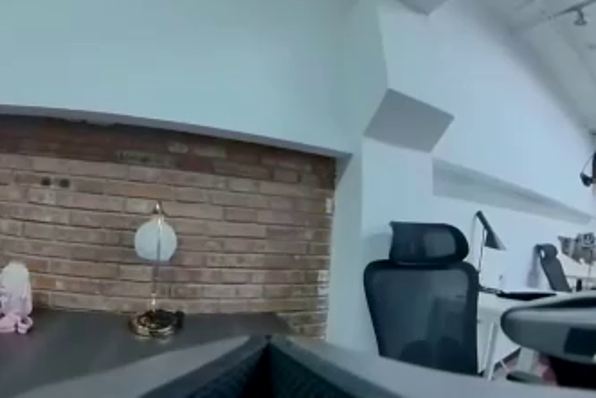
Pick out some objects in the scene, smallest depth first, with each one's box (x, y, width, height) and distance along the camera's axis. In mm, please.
gold table lamp: [130, 202, 54, 137]; 778 mm
black office chair: [364, 222, 115, 153]; 861 mm

